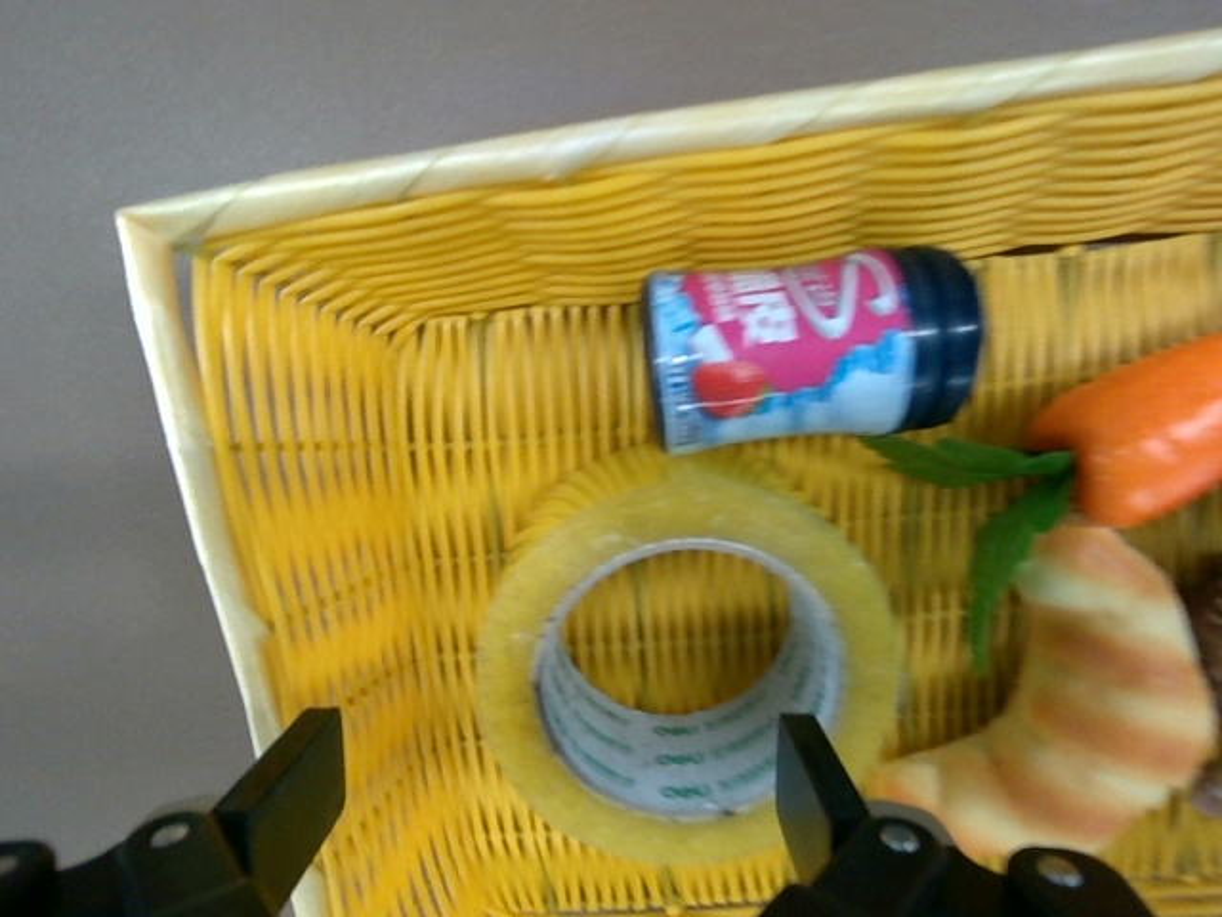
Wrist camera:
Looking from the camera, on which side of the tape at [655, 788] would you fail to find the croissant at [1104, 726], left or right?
Left
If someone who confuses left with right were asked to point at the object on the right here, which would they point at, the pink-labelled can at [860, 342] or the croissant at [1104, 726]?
The pink-labelled can
